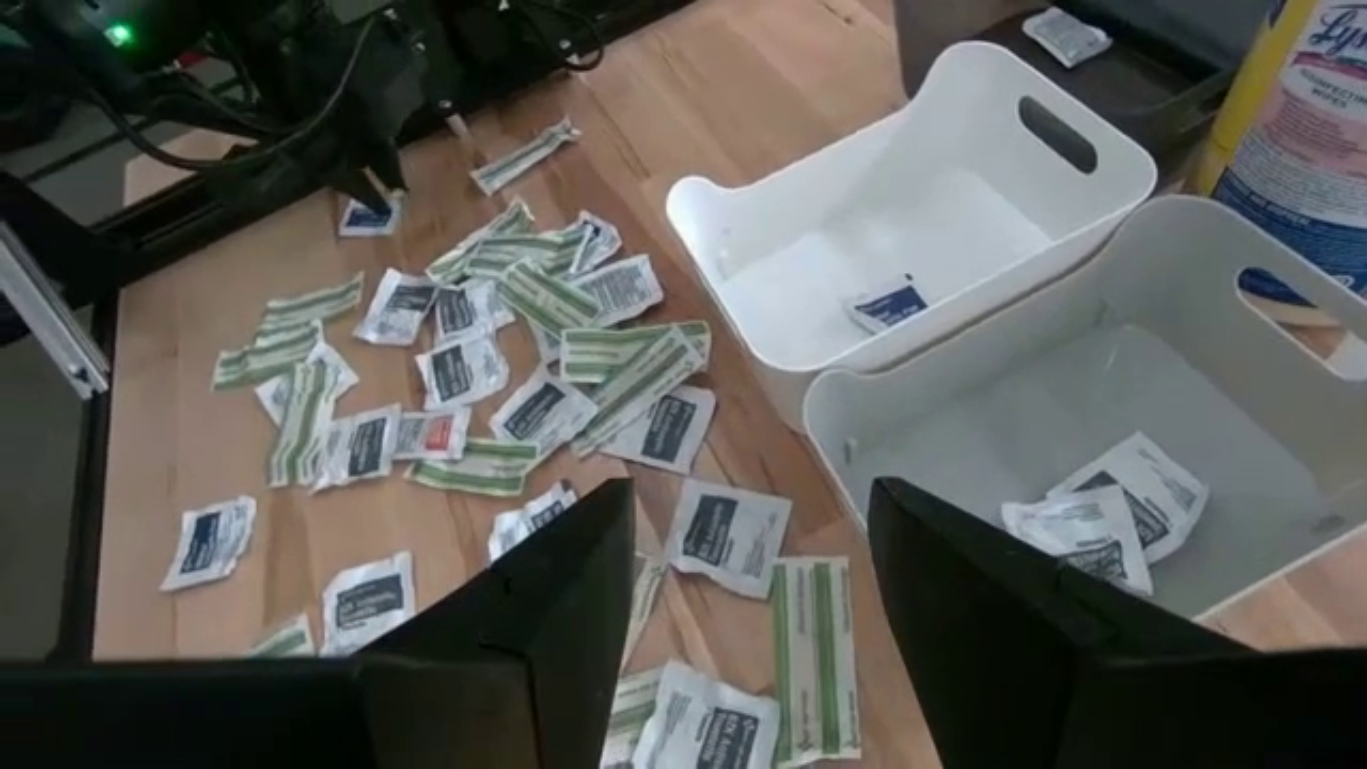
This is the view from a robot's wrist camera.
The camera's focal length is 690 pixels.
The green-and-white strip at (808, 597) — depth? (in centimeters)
31.2cm
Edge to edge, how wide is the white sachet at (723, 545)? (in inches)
2.1in
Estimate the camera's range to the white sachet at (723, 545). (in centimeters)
33.2cm
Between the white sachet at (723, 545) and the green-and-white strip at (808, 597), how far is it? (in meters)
0.047m
